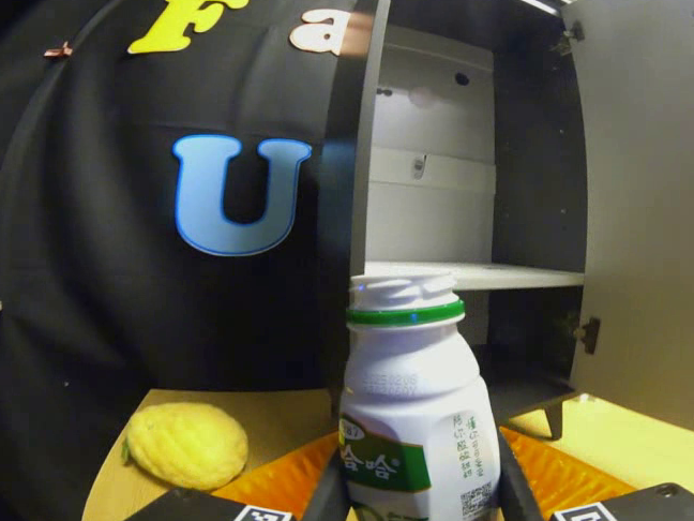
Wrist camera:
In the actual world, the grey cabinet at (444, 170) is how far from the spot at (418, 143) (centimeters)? About 8.5 cm.
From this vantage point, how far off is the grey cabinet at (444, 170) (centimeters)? About 65.0 cm.
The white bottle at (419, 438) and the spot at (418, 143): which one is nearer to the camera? The white bottle at (419, 438).
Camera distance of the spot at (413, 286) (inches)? About 3.9 in.
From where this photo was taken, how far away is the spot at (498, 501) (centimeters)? About 8.8 cm.
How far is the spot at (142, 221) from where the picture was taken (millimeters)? About 666 mm.
